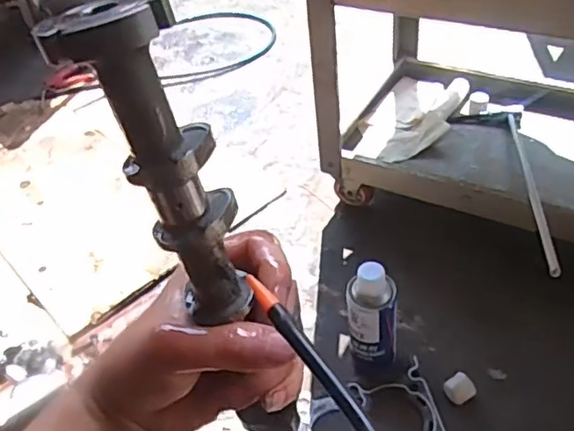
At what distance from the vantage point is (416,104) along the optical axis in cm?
115.6

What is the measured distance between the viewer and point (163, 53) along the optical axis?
1627 mm

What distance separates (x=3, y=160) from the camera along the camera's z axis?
4.301 feet

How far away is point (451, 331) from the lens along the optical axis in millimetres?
891

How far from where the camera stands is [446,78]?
1.18 meters

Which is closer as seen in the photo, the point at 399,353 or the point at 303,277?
the point at 399,353

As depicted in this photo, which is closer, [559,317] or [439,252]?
[559,317]

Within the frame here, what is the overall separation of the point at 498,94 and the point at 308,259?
507 millimetres

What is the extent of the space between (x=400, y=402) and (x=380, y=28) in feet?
3.47

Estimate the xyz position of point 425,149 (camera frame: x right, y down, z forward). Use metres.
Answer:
(0.247, -0.119, 1.034)

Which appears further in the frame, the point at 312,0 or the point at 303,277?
the point at 303,277

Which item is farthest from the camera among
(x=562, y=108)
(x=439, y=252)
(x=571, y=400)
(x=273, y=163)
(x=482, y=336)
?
(x=273, y=163)

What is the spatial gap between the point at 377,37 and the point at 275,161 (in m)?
0.51

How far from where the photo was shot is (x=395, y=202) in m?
1.05

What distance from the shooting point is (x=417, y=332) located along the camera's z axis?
2.935 feet

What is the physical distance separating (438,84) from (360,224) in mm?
363

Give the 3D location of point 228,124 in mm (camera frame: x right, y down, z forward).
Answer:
(-132, -207, 1331)

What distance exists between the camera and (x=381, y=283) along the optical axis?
0.74 metres

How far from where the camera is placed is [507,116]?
108.9 centimetres

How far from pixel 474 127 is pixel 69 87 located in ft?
3.31

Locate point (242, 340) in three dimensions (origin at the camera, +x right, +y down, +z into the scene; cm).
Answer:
(-2.0, 5.6, 26.3)

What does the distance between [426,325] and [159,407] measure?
2.208ft

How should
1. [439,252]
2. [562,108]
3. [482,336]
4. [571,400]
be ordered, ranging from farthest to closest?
[562,108]
[439,252]
[482,336]
[571,400]
